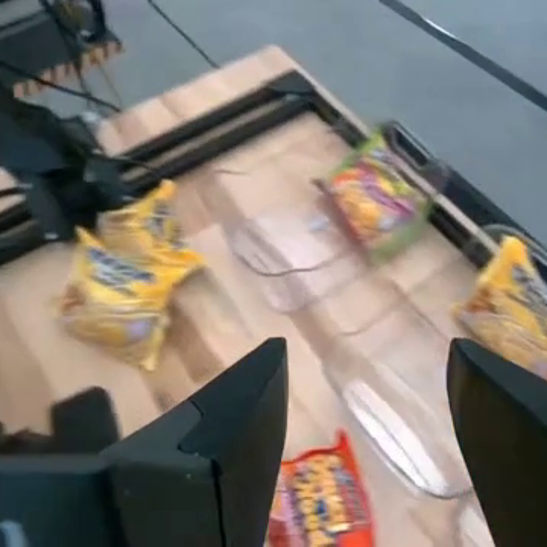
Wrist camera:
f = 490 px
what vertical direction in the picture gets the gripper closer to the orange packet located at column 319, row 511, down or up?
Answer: down
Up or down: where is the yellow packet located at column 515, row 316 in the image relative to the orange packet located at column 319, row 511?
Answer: up
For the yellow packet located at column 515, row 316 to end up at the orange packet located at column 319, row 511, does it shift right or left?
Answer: left
